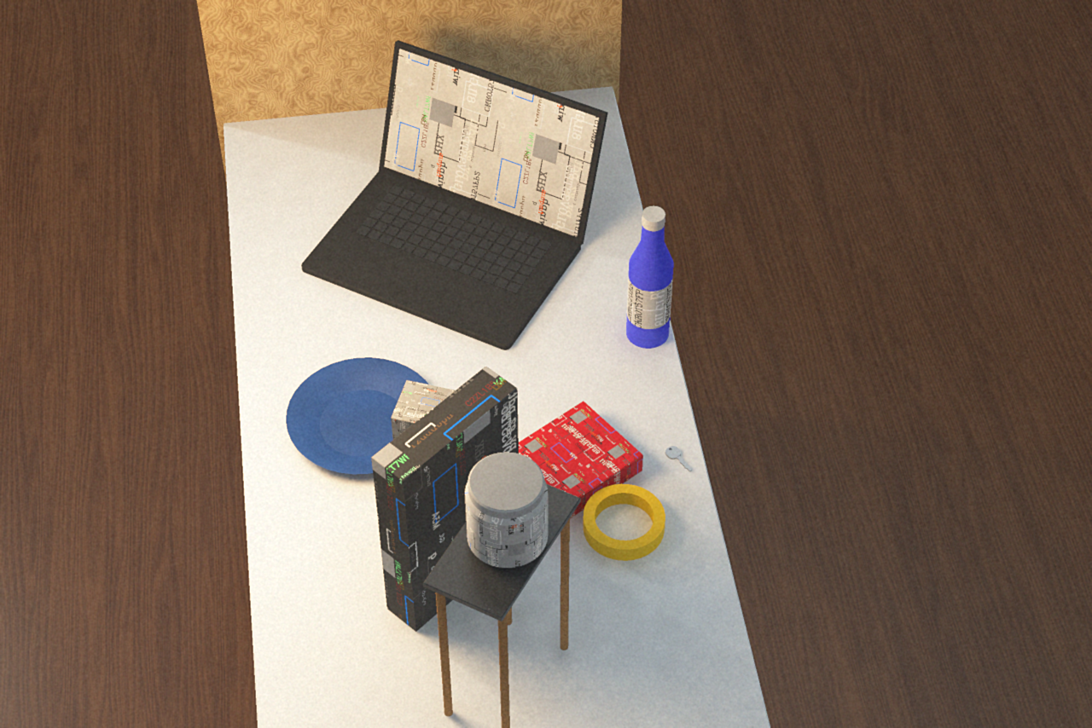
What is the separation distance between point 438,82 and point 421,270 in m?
0.28

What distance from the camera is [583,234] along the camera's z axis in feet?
9.77

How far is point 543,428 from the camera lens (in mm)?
2726

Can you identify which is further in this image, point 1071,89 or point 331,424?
point 1071,89

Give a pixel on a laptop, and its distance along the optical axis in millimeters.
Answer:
(467, 199), 3036 millimeters

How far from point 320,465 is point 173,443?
1.10m

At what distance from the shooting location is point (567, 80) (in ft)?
10.51

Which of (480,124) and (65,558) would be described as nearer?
(480,124)

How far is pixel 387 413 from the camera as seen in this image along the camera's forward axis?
2.78 m

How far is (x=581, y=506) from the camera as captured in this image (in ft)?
8.76

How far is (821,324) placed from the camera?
3.92 meters

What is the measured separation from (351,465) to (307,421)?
0.10 m

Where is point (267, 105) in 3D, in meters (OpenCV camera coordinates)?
(-0.425, -0.395, 3.157)

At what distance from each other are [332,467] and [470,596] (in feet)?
1.67

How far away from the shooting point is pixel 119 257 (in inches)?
159.21

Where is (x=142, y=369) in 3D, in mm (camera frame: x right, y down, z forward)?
(-750, 10, 3852)

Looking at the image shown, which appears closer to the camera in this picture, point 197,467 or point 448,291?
point 448,291

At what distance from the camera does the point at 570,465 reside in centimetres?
268.6

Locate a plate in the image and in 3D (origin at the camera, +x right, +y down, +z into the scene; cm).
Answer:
(347,412), at (-26.7, 6.5, 278.3)
